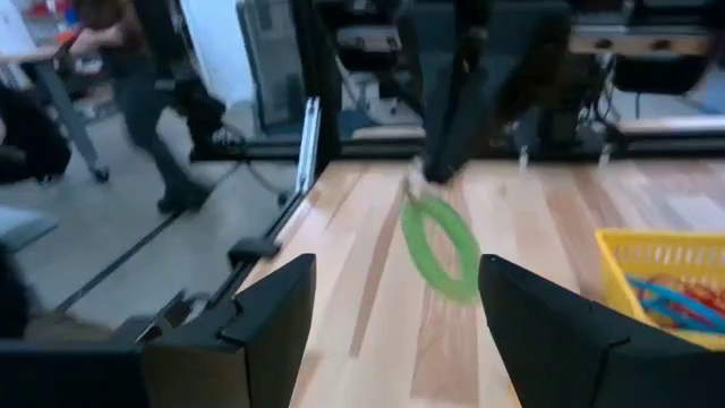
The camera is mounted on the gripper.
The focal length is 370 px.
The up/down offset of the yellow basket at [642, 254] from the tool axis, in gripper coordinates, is 85 millimeters down.
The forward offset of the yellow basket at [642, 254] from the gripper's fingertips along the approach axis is 170 millimeters.
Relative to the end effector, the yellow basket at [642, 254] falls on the right.
